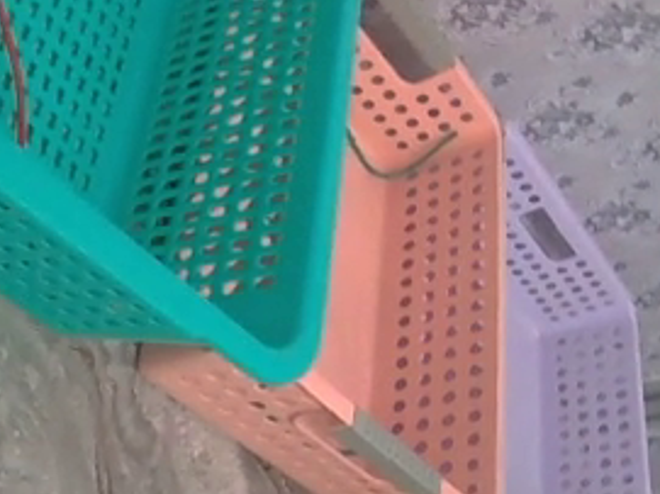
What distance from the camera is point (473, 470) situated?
52.6cm

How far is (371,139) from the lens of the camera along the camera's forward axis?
675 mm

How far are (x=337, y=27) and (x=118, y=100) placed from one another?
0.107 meters

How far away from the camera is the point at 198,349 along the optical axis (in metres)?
0.398

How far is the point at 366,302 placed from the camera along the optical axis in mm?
618

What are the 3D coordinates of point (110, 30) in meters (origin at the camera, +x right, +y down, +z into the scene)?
(-0.108, -0.107, 0.476)

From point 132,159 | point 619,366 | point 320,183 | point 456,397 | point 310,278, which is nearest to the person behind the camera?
point 310,278

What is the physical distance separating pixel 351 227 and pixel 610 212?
0.272m

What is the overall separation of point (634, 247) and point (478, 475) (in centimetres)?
37.5

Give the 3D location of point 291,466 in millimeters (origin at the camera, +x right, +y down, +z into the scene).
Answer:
(-20, 111, 479)

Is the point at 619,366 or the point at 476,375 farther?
the point at 619,366

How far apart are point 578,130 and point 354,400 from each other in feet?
0.961

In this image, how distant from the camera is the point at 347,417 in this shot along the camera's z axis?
0.405 metres

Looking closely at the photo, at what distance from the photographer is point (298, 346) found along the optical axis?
346mm

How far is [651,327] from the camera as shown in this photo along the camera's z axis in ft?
3.020

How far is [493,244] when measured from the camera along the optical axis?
2.010 feet

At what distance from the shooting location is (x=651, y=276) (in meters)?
0.865

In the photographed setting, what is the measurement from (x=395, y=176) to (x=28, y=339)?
0.364m

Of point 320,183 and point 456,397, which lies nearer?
point 320,183

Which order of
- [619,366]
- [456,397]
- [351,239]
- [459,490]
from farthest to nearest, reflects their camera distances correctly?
[619,366] → [351,239] → [456,397] → [459,490]

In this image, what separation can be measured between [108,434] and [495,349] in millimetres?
255

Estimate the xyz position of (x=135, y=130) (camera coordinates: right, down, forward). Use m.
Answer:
(-0.093, -0.056, 0.458)

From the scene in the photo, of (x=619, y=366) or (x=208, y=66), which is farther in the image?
(x=619, y=366)
